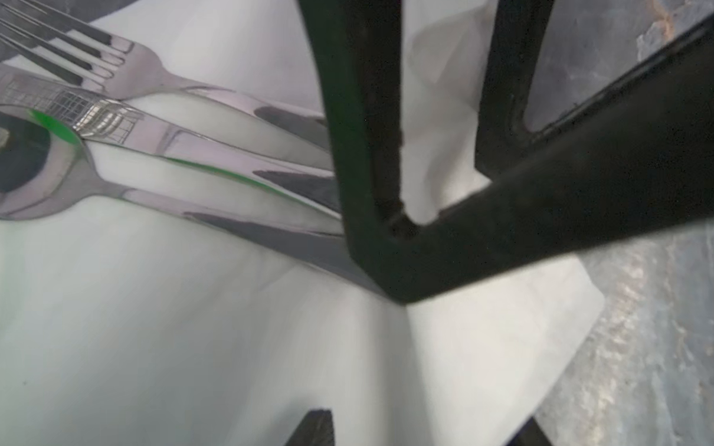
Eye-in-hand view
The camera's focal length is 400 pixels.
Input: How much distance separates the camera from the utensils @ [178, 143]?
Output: 5.6 inches
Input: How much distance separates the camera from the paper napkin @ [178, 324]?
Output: 5.0 inches
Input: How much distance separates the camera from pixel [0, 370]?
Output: 5.2 inches
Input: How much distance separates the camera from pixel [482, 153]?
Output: 3.9 inches
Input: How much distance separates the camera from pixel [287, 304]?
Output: 4.8 inches
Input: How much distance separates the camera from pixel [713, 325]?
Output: 4.0 inches
